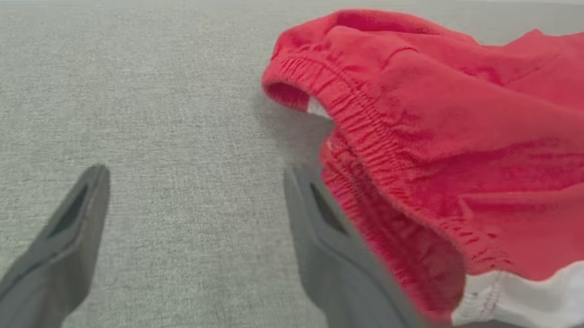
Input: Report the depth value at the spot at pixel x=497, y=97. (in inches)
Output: It's about 8.9 inches away.
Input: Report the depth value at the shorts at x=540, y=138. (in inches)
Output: It's about 9.1 inches away.
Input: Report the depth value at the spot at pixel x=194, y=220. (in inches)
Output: It's about 7.9 inches away.
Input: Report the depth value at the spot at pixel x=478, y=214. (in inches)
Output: It's about 8.4 inches away.
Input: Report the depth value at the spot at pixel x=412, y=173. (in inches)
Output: It's about 8.4 inches away.
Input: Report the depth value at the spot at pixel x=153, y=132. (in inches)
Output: It's about 9.4 inches away.
